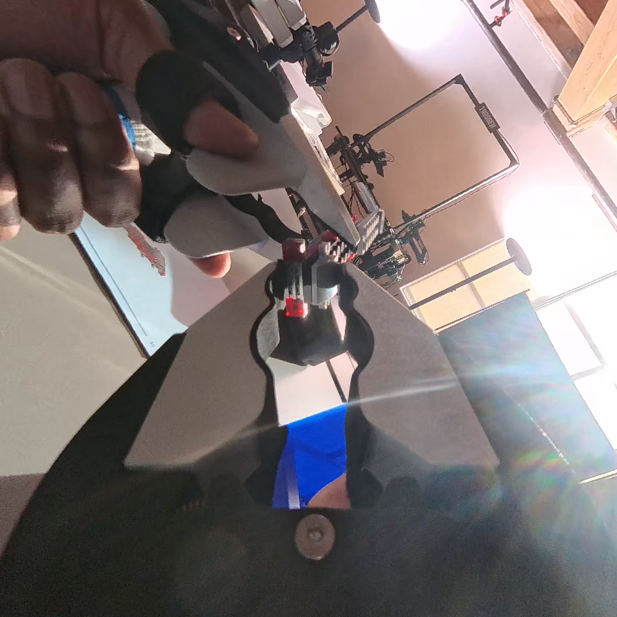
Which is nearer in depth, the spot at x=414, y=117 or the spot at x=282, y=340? The spot at x=282, y=340.
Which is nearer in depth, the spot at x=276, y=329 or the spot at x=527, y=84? The spot at x=276, y=329.
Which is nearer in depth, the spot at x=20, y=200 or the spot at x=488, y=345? The spot at x=20, y=200.
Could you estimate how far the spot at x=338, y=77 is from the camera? 4.12m.
